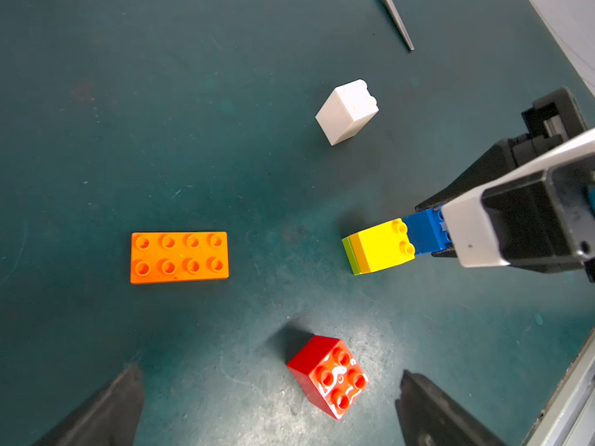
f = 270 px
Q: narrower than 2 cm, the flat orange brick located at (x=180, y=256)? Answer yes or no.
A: No
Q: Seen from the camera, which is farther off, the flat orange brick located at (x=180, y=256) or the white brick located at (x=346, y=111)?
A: The white brick
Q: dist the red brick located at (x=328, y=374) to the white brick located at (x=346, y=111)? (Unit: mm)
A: Around 191 mm
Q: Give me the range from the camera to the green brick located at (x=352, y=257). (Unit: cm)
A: Around 23 cm
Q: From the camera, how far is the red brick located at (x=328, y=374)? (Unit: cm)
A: Around 17 cm
